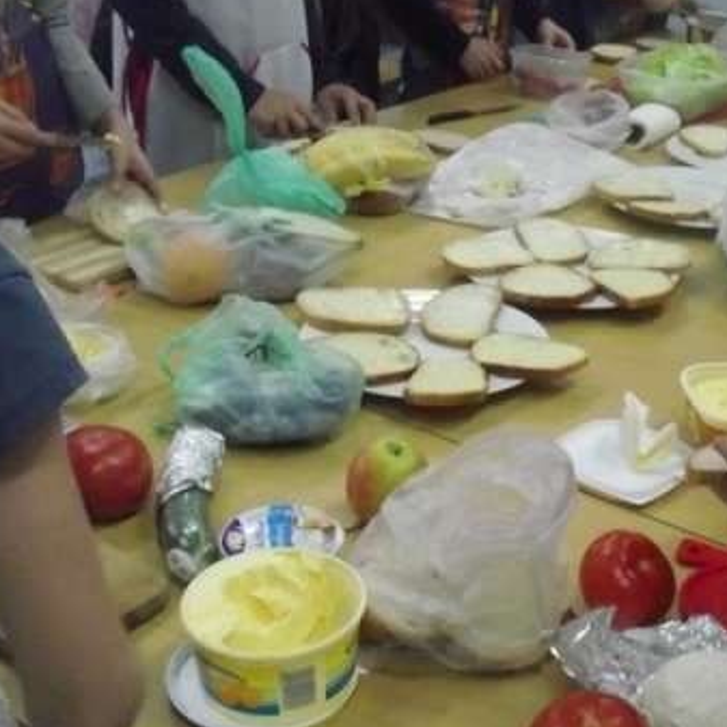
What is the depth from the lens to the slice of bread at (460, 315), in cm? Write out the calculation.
Edge pixels: (420, 313), (498, 313)
True size across the view ≈ 9.2 cm
Size in pixels = 498 − 420 = 78 px
Focal length ≈ 1340 px
Depth = focal length × true size / size in pixels = 1340 × 9.2 / 78 = 158.1 cm
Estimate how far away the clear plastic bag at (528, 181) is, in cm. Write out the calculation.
Edge pixels: (415, 209), (613, 155)
True size across the view ≈ 32.1 cm
Size in pixels = √((613 − 415)² + (209 − 155)²) = 205 px
Depth = focal length × true size / size in pixels = 1340 × 32.1 / 205 = 209.8 cm
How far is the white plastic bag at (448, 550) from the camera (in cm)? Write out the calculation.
Edge pixels: (488, 430), (488, 673)
True size across the view ≈ 18.6 cm
Size in pixels = 673 − 430 = 243 px
Depth = focal length × true size / size in pixels = 1340 × 18.6 / 243 = 102.6 cm
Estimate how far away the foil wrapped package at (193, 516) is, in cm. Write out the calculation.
Edge pixels: (194, 424), (181, 586)
True size across the view ≈ 13.6 cm
Size in pixels = √((194 − 181)² + (586 − 424)²) = 163 px
Depth = focal length × true size / size in pixels = 1340 × 13.6 / 163 = 111.8 cm
